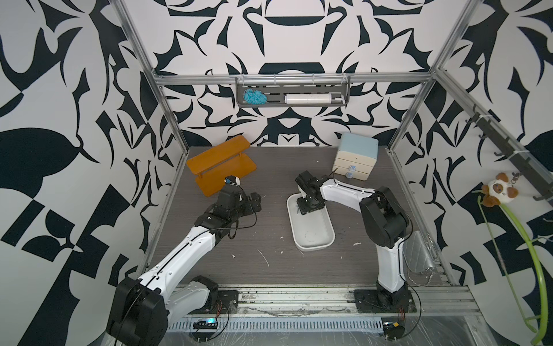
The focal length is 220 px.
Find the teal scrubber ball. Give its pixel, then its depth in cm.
(251, 95), 92.1 cm
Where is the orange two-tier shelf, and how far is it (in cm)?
(212, 166), 96.1 cm
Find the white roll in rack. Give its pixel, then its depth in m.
(289, 98), 0.917 m
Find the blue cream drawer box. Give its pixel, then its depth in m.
(356, 155), 0.986 m
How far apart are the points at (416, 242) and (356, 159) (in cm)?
40.0
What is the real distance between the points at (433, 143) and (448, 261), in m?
0.491
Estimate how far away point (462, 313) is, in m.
0.729
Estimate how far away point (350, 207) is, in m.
0.627
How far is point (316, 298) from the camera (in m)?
0.761
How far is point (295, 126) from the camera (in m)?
1.164
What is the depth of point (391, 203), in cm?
55.0
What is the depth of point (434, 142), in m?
0.961
